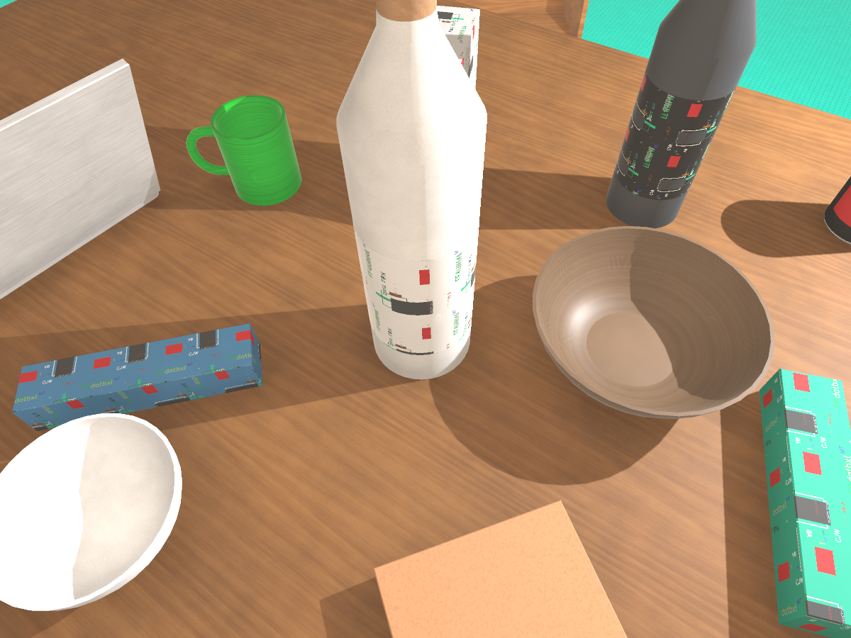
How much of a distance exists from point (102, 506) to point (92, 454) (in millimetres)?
41

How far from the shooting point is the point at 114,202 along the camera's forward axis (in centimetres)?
58.7

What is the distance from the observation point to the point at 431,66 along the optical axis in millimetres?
290

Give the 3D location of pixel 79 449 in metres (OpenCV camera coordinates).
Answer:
(-0.267, 0.101, 0.442)

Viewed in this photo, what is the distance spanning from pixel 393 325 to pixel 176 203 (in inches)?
13.58

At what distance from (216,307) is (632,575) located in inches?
16.57

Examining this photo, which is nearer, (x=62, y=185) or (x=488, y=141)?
(x=62, y=185)

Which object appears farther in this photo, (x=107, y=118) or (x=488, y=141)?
(x=488, y=141)

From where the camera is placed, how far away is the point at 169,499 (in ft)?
1.403

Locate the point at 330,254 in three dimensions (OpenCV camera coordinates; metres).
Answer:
(-0.097, -0.066, 0.585)

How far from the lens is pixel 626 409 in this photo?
0.417 metres

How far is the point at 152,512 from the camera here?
431mm

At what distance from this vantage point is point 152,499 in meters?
0.437

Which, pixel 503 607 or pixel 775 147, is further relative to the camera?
pixel 775 147

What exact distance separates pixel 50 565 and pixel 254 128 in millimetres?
452

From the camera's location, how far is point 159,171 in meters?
0.667

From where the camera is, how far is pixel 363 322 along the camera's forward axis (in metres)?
0.534
